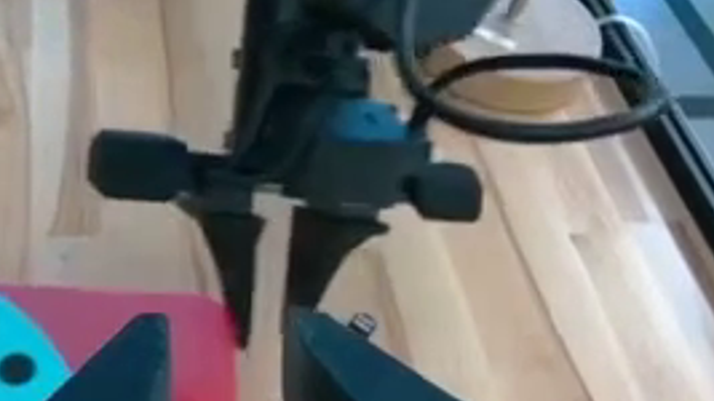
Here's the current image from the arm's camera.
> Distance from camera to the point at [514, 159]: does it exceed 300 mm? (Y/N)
Y
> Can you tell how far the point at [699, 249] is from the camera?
643 mm
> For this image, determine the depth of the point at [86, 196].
532 mm
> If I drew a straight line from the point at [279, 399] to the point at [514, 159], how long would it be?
266 mm
